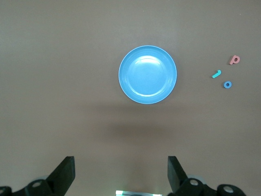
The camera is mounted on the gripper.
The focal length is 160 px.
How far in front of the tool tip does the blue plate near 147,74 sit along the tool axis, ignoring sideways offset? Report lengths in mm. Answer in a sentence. The forward offset of the blue plate near 147,74 from the gripper's fingertips along the gripper's pointing direction is 403 mm.
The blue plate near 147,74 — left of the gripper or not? Nope
